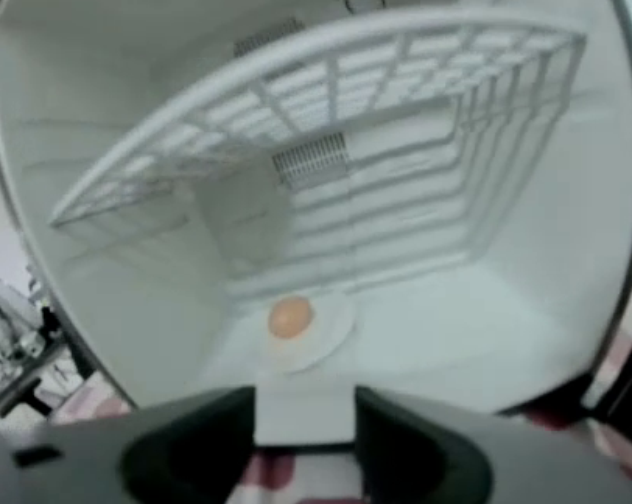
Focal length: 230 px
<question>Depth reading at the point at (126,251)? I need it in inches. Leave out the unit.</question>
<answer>7.0</answer>
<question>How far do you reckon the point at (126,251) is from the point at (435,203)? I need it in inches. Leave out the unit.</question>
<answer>13.2</answer>
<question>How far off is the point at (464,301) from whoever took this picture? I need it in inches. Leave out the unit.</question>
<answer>8.6</answer>
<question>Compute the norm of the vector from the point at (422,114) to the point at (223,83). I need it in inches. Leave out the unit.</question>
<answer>9.3</answer>
